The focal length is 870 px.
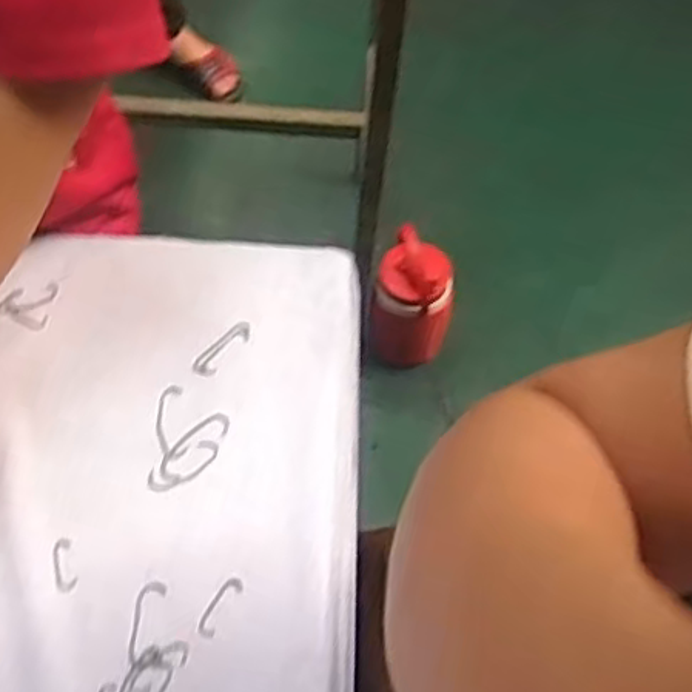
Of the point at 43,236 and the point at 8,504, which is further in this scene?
the point at 43,236

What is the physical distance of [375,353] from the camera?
4.976 feet

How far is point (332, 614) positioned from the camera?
498 millimetres

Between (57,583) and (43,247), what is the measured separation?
0.24 metres

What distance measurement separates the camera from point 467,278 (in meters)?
1.74

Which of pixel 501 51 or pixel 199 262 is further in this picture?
pixel 501 51

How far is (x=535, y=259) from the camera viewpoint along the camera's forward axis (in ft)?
5.89

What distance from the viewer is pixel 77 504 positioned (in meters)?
0.51

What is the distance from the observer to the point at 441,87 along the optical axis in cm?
183.1

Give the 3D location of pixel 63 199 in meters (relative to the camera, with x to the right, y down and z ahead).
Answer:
(-0.207, -0.108, 0.626)

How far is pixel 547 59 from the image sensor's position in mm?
1958

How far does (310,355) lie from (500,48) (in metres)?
1.55

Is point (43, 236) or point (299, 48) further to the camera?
point (299, 48)

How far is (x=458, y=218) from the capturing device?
1.78 metres

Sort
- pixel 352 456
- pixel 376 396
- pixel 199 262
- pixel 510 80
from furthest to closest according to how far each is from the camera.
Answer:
pixel 510 80
pixel 376 396
pixel 199 262
pixel 352 456

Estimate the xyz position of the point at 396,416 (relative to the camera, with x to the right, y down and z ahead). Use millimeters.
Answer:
(81, 116, 1437)

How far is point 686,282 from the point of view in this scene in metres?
1.82

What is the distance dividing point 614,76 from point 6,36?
5.939 ft

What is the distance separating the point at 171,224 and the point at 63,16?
1.27m

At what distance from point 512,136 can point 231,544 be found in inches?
60.55

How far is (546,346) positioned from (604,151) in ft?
1.65

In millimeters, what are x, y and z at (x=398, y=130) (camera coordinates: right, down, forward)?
(104, -439, 1782)

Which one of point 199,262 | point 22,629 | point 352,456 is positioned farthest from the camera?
point 199,262
